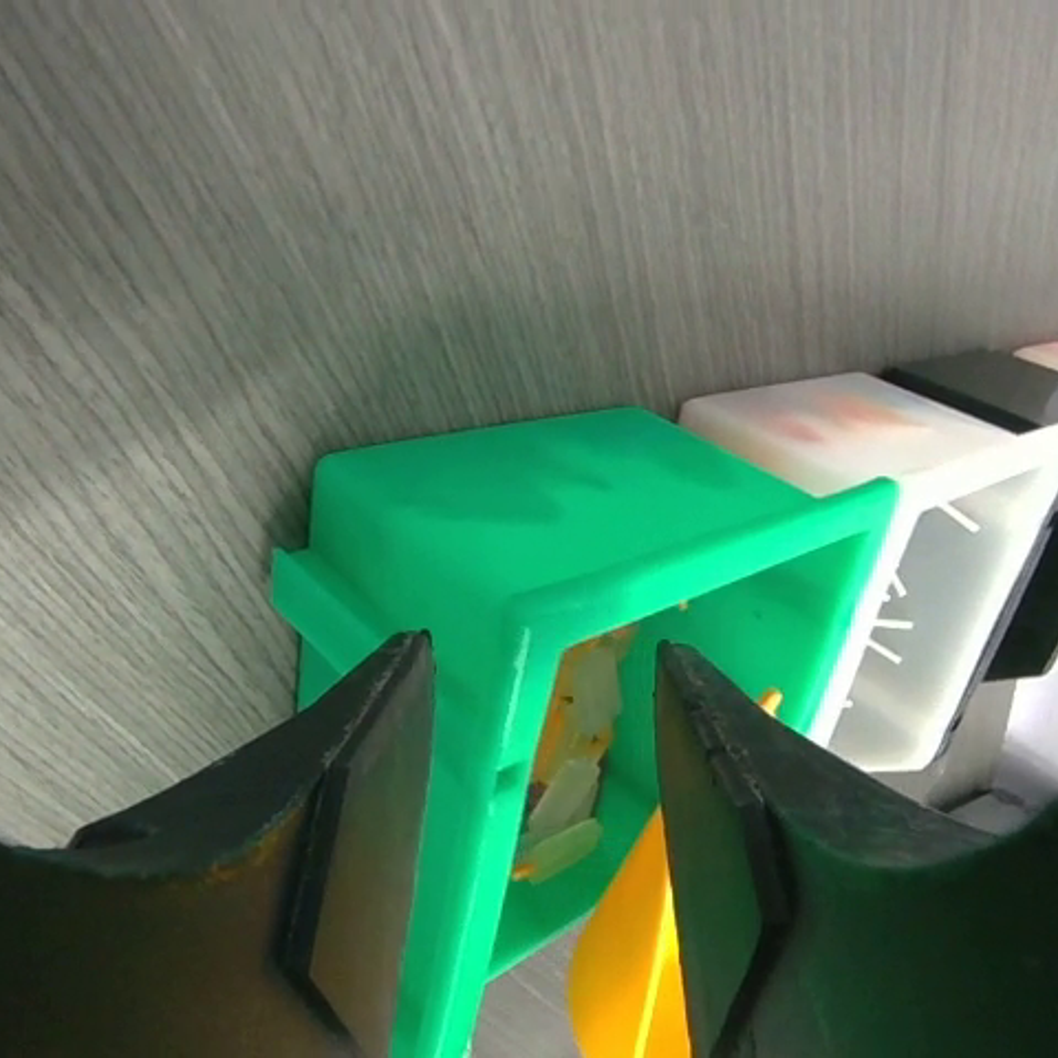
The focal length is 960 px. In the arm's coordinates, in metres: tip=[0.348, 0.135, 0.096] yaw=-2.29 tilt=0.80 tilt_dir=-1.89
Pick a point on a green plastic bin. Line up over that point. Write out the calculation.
Green plastic bin: pixel (512, 538)
Spot straight below the gripper: (500, 622)
Offset right in the image ~ 0.016 m
Offset up in the image ~ 0.002 m
Image right, in the arm's axes = (cos(yaw), sin(yaw)) = (cos(-2.29), sin(-2.29)) = (-0.659, -0.752)
Image up, in the arm's axes = (-sin(yaw), cos(yaw)) = (0.752, -0.659)
Move = offset right * image right + offset up * image up = 0.016 * (-0.659, -0.752) + 0.002 * (0.752, -0.659) = (-0.009, -0.013) m
Target = tip + move = (0.348, 0.135) + (-0.009, -0.013) = (0.339, 0.122) m
Distance to move = sqrt((-0.009)**2 + (-0.013)**2) = 0.016 m
Lined up before the move (within 0.02 m)? 0.016 < 0.02, so yes
